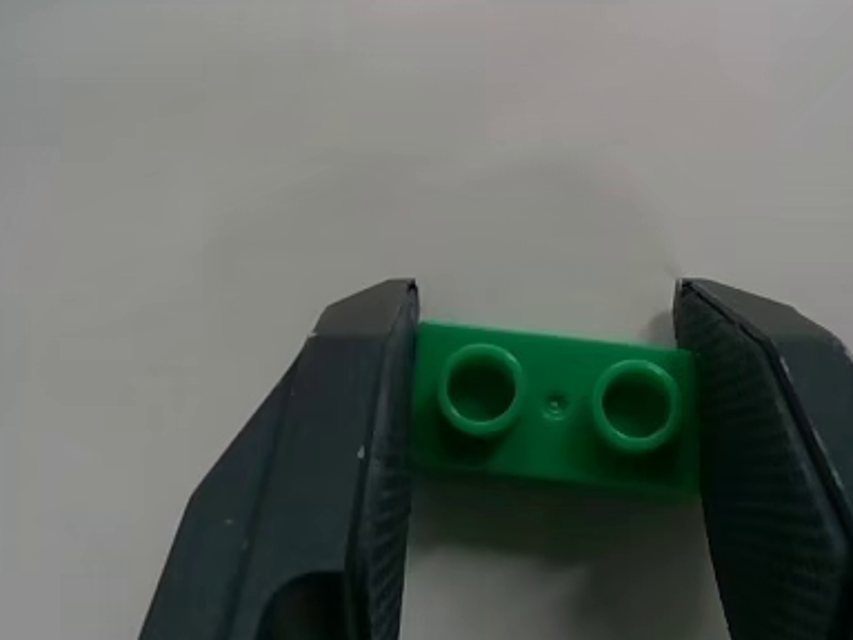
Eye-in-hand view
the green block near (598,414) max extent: 1.2 inches
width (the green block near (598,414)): 0.6 inches
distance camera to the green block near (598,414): 3.6 inches
